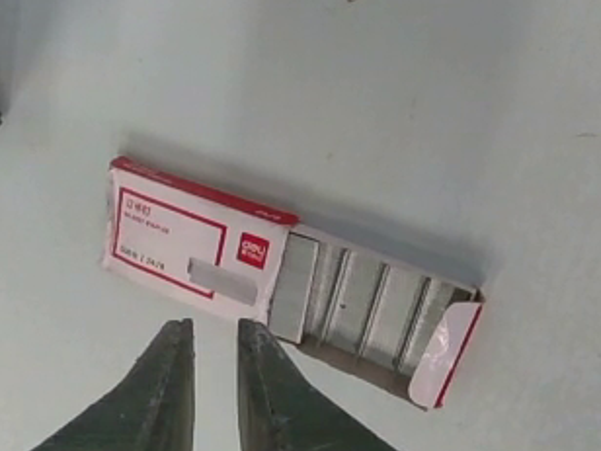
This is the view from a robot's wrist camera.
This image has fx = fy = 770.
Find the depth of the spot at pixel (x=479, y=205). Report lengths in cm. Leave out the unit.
22.2

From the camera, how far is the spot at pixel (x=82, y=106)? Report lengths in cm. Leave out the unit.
26.7

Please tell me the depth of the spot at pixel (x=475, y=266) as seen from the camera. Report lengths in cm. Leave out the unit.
22.7

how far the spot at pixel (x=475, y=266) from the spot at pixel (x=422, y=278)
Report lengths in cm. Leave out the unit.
1.5

